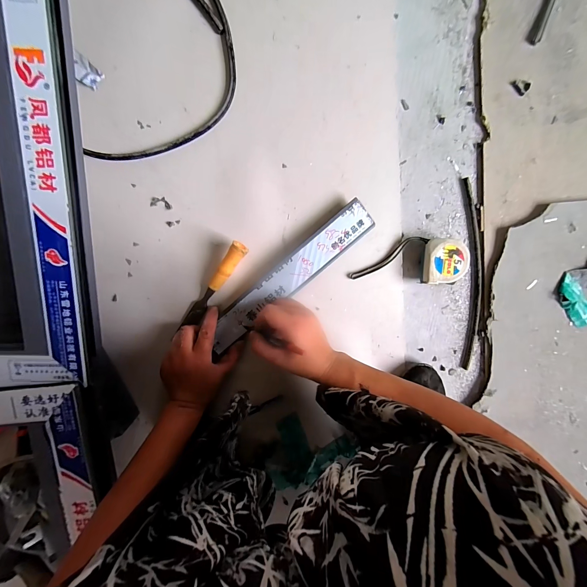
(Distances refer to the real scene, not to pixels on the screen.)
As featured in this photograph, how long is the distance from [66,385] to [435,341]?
52.4 cm

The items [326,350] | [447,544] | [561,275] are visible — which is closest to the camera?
[447,544]

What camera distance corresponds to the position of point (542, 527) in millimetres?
93

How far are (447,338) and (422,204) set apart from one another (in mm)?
228

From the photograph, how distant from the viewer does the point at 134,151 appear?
40.2cm

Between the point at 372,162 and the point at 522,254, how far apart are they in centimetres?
28.1

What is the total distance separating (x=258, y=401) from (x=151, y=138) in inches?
17.13

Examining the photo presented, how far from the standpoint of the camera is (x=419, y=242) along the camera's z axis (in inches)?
17.26

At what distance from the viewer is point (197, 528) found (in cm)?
18.4

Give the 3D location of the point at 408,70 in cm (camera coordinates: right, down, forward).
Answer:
(16.8, -32.6, 40.9)

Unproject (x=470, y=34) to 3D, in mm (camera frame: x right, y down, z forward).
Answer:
(255, -373, 404)

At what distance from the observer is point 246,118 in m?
0.40

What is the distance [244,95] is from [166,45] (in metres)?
0.12

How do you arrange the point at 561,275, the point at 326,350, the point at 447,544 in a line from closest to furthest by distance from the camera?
the point at 447,544 < the point at 326,350 < the point at 561,275

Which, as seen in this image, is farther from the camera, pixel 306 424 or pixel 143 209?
pixel 306 424

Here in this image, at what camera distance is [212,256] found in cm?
42.9

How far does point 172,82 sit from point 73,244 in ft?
0.88

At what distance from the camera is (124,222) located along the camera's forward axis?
0.42 metres

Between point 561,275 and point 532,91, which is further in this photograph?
point 561,275

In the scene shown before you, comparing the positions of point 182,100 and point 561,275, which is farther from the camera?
point 561,275

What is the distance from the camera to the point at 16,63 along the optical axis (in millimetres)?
266

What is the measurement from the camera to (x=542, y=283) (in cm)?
45.8

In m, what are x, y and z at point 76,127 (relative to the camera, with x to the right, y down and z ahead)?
(-0.255, -0.195, 0.329)
